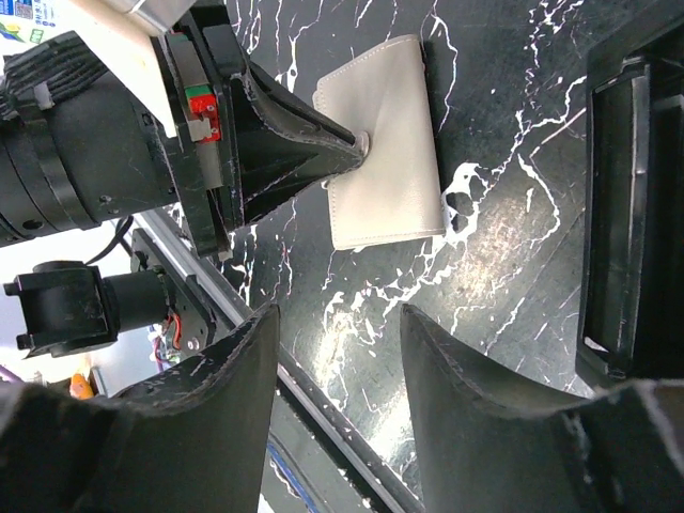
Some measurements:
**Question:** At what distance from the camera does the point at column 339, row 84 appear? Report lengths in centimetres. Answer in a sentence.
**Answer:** Looking through the camera, the point at column 339, row 84 is about 24.6 cm away.

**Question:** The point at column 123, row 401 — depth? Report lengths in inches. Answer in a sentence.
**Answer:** From where the picture was taken, the point at column 123, row 401 is about 2.5 in away.

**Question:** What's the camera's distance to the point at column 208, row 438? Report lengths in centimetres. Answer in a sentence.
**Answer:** The depth of the point at column 208, row 438 is 7.0 cm.

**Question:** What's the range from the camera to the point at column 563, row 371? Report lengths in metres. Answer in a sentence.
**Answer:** From where the picture was taken, the point at column 563, row 371 is about 0.194 m away.

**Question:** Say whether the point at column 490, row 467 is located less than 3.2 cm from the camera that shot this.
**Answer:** No.

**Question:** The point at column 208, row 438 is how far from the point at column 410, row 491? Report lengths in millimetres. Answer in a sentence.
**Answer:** Going straight from the point at column 410, row 491 to the point at column 208, row 438 covers 245 mm.

